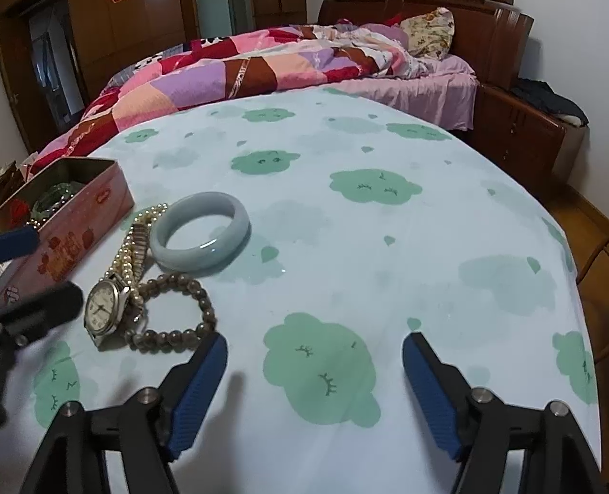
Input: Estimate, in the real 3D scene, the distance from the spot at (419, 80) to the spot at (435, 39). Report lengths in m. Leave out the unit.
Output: 0.448
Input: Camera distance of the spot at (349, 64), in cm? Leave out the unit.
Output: 101.7
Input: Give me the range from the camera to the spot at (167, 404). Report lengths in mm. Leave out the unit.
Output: 68
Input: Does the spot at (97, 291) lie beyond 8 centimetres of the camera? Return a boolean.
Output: true
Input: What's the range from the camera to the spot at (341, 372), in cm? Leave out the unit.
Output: 12.0
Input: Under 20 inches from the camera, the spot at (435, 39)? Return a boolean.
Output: false
